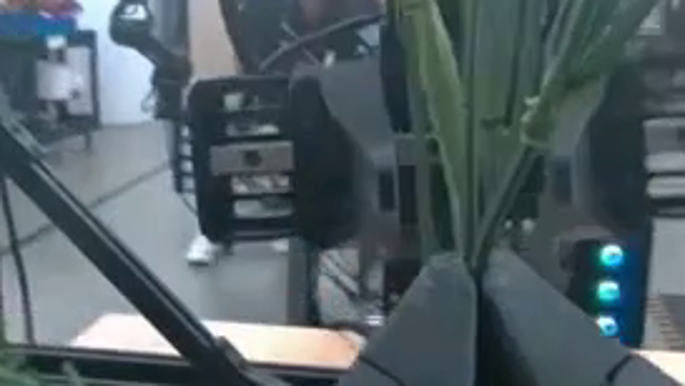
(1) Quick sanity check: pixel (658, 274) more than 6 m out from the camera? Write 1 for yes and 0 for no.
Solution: 0
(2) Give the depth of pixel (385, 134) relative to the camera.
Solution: ~0.240 m
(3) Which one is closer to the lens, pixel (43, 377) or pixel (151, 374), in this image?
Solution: Pixel (43, 377)
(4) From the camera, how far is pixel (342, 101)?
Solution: ~0.251 m
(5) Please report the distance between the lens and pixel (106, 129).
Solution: ~4.748 m
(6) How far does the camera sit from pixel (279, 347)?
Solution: ~0.744 m
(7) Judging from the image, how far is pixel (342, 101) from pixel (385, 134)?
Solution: ~0.020 m
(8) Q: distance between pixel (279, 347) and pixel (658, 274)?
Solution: ~2.761 m
